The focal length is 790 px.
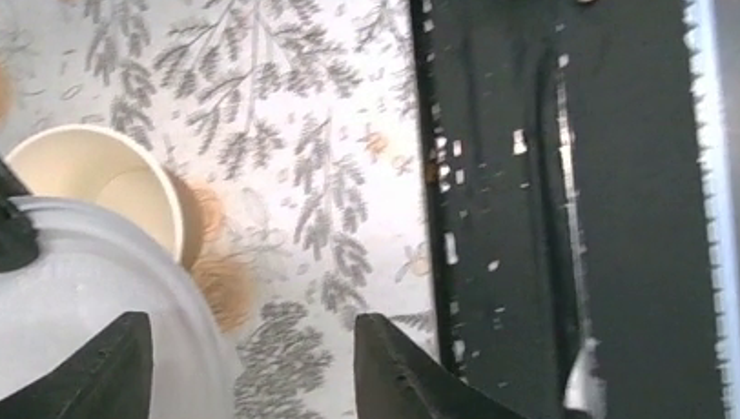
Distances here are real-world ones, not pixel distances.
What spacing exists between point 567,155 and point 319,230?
0.123 meters

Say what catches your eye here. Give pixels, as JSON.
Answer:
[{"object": "cup", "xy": [101, 186]}]

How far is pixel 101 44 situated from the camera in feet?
1.307

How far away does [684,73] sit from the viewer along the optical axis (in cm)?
38.3

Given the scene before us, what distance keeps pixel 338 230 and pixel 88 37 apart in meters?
0.166

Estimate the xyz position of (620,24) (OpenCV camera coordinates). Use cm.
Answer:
(11.5, -8.6, 38.4)

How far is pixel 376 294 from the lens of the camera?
391 millimetres

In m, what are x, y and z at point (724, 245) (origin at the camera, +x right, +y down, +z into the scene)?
(0.161, 0.017, 0.382)

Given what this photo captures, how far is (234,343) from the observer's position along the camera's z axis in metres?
0.395

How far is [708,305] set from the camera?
382 millimetres

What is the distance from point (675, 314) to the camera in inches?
15.04

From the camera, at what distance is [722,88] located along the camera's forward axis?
383 mm

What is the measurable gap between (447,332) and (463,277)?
2.8 cm

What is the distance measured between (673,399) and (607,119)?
5.28 inches

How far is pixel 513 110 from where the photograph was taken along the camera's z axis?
1.275 feet
